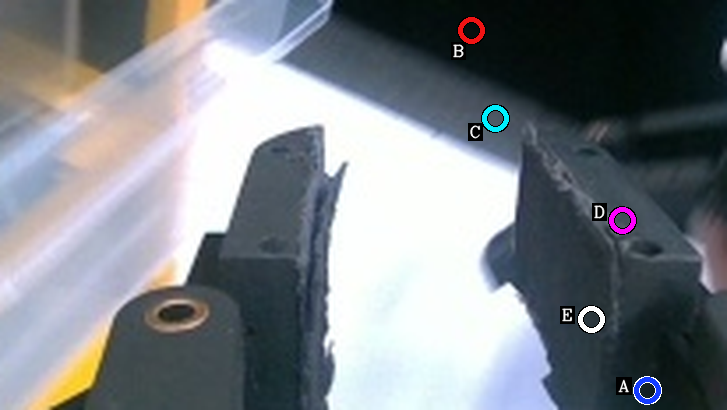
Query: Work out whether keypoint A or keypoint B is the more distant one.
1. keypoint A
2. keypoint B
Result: 2
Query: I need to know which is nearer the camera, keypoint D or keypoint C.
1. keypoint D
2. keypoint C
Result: 1
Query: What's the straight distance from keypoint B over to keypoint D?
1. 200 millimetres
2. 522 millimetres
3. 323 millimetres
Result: 2
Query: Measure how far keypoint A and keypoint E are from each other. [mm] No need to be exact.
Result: 9 millimetres
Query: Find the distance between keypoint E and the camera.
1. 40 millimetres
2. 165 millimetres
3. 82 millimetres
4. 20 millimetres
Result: 3
